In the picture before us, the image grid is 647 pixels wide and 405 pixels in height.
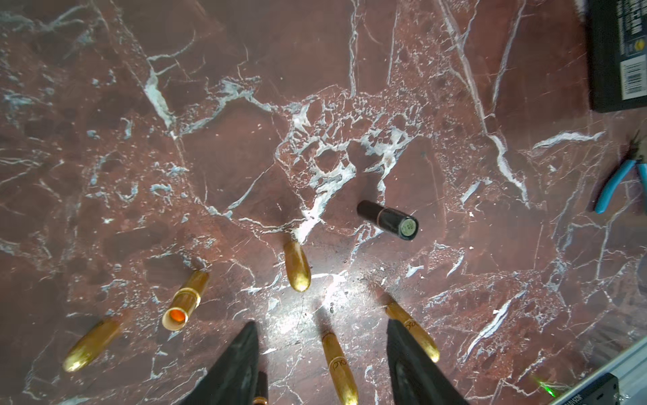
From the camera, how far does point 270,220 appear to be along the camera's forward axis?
224 millimetres

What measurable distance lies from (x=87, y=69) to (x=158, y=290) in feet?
0.591

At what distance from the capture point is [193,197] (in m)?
0.206

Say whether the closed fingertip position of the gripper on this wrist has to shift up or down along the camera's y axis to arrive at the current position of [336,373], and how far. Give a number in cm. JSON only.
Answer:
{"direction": "down", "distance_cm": 9.7}

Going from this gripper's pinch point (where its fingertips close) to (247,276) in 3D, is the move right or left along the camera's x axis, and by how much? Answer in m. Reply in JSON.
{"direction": "left", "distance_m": 0.075}

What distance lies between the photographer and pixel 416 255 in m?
0.269

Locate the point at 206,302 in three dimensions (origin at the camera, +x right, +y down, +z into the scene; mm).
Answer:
(-113, 92, 219)

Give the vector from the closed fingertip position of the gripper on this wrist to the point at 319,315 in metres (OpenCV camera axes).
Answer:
(-0.003, 0.067, 0.153)

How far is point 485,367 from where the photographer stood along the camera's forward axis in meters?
0.317

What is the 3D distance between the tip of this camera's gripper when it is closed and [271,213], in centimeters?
14.4

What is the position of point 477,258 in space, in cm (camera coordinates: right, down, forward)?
(19.9, 6.8, 29.1)

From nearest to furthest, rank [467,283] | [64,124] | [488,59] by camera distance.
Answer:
[64,124] < [488,59] < [467,283]

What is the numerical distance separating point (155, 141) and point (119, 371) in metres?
0.200

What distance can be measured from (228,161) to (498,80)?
0.316 m

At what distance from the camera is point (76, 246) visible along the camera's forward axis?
7.46 inches

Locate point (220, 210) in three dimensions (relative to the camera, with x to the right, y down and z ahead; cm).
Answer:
(-9.6, 0.8, 21.3)

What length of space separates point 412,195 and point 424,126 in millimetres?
74

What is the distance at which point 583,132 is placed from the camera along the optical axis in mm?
308

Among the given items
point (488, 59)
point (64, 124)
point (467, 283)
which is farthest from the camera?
point (467, 283)

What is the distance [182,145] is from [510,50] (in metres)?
0.370

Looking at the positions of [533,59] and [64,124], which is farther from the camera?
[533,59]

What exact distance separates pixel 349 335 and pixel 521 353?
276mm

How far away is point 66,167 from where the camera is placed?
7.16 inches

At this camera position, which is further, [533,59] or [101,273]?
[533,59]

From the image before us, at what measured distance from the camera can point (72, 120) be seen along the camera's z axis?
179 millimetres

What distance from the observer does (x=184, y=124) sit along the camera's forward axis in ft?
0.648

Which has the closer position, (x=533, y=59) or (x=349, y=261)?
(x=349, y=261)
